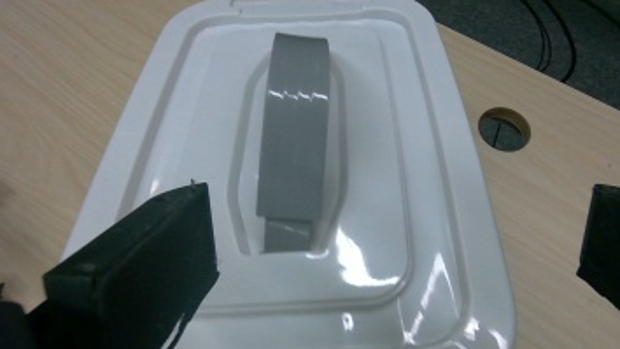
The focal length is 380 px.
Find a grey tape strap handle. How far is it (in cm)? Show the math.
Location: (298, 85)
Edge pixels: (286, 249), (301, 37)
Size in pixels = √((301 − 286)² + (249 − 37)²) = 213 px
Real size ≈ 9.7 cm
Depth = focal length × real size / size in pixels = 380 × 9.7 / 213 = 17.3 cm
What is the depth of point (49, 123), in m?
0.364
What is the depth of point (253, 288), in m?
0.171
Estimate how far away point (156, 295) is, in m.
0.065
